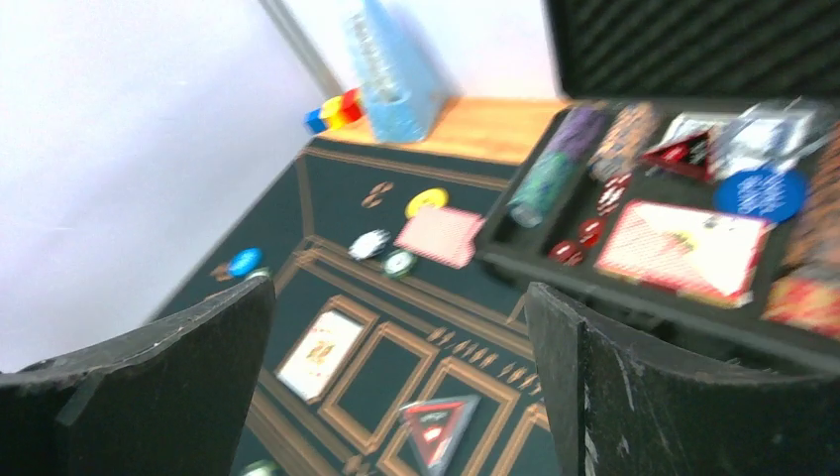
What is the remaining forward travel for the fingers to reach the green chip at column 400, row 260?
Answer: The forward offset of the green chip at column 400, row 260 from the gripper's fingertips along the gripper's pointing direction is 21.5 centimeters.
